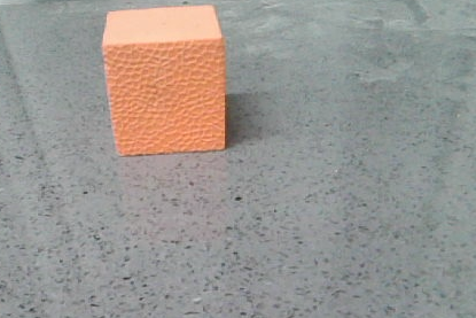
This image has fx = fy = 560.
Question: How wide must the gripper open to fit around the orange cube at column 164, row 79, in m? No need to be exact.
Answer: 0.06 meters.

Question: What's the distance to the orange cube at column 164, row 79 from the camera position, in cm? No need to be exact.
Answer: 28 centimeters.

